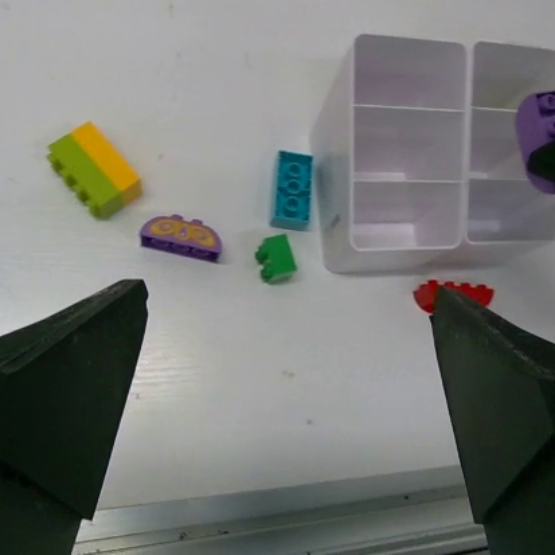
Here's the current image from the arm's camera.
Which direction word would mislead someone about where the purple brick at pixel 175,235 is relative to the small green brick at pixel 82,175, left or right?
Left

Which border of the image, right or left, is nearer to the purple brick at pixel 175,235?
Left

Which side of the image centre has room free of the small green brick at pixel 82,175, right or left?
Right

